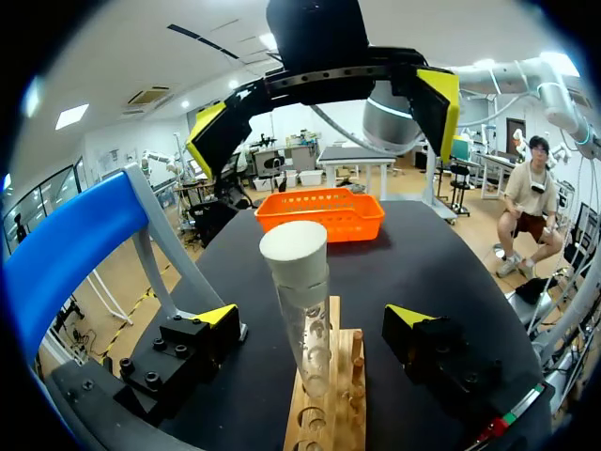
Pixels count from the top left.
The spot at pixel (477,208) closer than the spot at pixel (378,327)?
No.
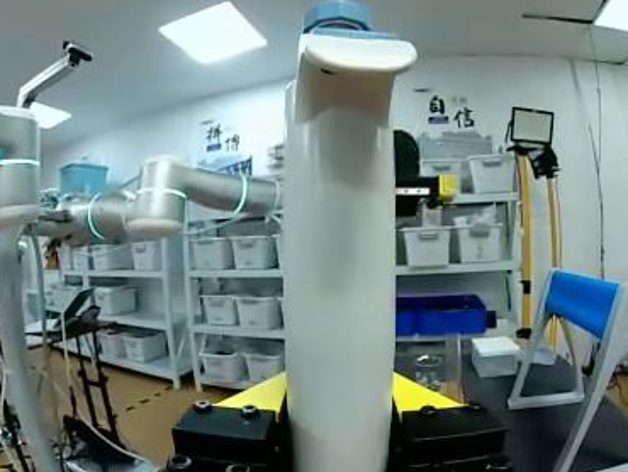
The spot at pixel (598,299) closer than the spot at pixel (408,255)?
Yes.
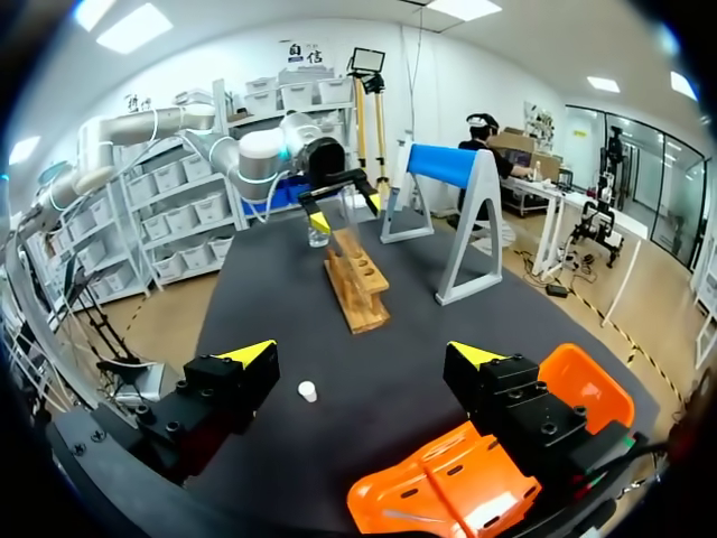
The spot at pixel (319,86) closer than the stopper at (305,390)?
No.
